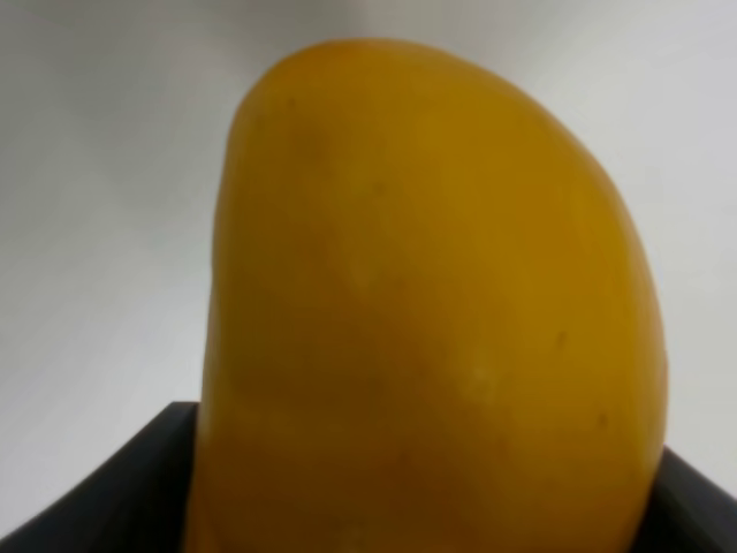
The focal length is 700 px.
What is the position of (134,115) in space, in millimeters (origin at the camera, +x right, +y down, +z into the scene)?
(-62, -42, 185)

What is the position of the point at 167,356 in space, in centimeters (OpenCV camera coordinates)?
(-6.3, 2.5, 21.9)

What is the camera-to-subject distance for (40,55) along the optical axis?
0.579ft

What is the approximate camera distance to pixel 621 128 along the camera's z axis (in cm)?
19.5

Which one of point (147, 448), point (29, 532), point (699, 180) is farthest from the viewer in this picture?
point (699, 180)

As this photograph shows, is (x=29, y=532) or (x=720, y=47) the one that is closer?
(x=29, y=532)

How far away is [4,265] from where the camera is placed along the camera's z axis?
0.662 ft

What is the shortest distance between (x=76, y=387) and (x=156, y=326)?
3.4cm

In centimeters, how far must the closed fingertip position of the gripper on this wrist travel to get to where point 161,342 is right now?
11.8

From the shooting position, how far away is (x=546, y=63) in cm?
18.6

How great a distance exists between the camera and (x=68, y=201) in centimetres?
19.4

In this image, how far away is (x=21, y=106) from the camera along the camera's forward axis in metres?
0.181

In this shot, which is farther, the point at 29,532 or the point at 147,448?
the point at 147,448

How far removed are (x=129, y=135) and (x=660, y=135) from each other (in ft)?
0.475

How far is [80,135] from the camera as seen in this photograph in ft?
0.610

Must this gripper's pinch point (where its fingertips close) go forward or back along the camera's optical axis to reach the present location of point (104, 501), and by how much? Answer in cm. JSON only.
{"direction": "back", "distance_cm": 2.7}

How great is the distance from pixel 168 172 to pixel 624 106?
126 mm

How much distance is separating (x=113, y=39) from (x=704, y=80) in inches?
6.09

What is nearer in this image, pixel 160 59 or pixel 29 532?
pixel 29 532

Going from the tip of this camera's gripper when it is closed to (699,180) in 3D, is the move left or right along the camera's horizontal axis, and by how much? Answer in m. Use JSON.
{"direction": "right", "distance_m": 0.092}

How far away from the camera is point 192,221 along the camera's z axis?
200mm

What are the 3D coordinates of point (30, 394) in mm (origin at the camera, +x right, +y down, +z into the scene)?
(-106, 37, 221)

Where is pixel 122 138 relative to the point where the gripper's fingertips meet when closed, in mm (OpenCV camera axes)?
(-68, -67, 67)

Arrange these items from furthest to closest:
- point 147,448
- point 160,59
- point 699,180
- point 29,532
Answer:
point 699,180 > point 160,59 > point 147,448 > point 29,532

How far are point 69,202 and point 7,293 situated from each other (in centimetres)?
3.6

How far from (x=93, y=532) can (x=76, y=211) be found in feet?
0.415

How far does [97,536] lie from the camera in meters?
0.091
